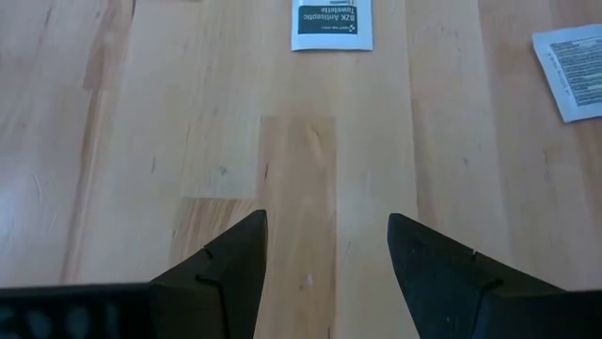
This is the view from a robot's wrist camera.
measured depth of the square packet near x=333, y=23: 18.8 centimeters
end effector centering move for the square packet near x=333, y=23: right: 0.8 centimeters, up: 7.8 centimeters
